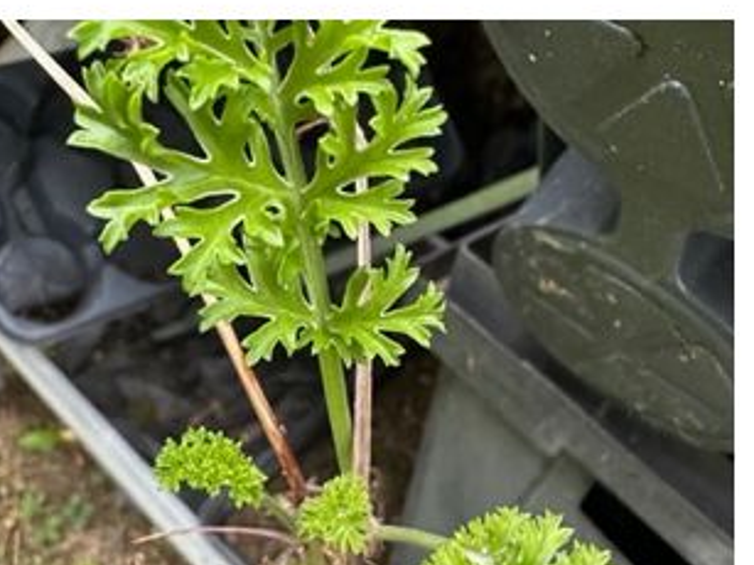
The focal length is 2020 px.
Need depth of the green lobed leaf at 249,168 from the camera. Use cm. Roughly is fine. -> 44 cm
Need depth of the reddish-brown stem at 180,244 from the camera. Use cm. Roughly is fine. -> 46 cm
Need depth of the metal rail at 170,517 from the camera. Use cm. Roughly is fine. -> 69 cm
